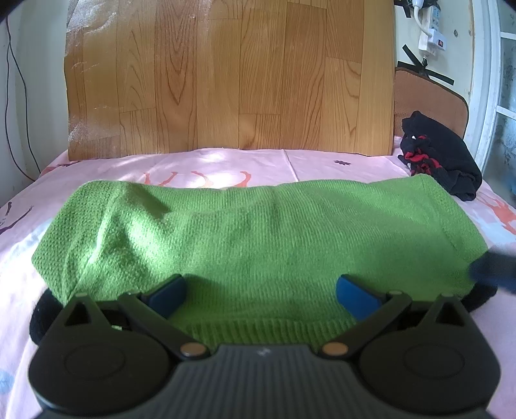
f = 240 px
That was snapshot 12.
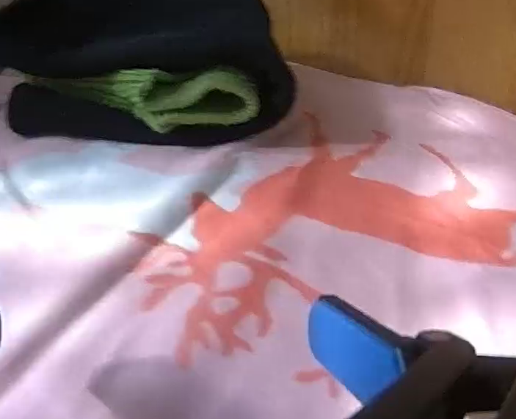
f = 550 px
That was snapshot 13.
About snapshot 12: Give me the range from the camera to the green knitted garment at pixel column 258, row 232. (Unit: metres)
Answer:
0.166
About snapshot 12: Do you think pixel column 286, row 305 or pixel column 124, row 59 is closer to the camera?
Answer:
pixel column 286, row 305
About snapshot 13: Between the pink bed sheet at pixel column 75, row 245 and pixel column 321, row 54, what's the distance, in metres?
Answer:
0.345
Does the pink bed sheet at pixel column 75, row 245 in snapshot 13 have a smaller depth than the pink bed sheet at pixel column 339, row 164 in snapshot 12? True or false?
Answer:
true
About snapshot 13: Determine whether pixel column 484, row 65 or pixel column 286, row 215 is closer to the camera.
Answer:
pixel column 286, row 215
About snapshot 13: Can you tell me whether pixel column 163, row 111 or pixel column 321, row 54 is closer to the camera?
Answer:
pixel column 163, row 111
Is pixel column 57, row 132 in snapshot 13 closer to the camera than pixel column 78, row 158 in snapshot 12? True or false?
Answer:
true
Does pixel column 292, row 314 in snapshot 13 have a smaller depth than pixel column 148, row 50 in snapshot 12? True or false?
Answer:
true
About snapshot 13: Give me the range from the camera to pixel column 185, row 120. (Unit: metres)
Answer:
0.290
